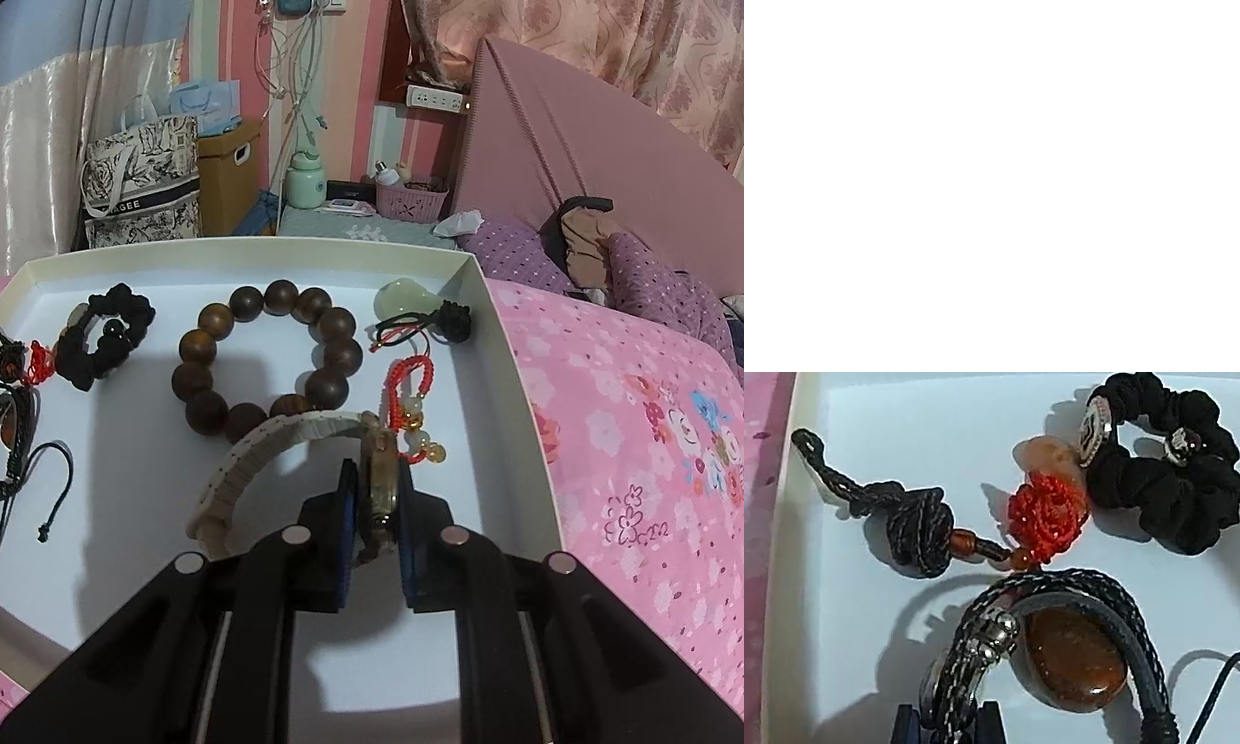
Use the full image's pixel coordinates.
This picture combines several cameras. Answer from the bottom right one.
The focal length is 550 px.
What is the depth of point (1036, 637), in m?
0.135
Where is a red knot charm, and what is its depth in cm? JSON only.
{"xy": [1048, 515], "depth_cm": 15.0}
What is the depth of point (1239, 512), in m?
0.150
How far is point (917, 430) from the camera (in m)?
0.181
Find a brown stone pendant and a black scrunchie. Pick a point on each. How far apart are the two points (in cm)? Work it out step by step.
Brown stone pendant: at (1075, 662), depth ≈ 13.1 cm
Black scrunchie: at (1176, 475), depth ≈ 14.7 cm
Gap across the image ≈ 6.2 cm
Depth gap = 14.7 − 13.1 = 1.6 cm
Straight-line distance = √(gap across the image² + depth gap²) = √(6.2² + 1.6²) = 6.4 cm
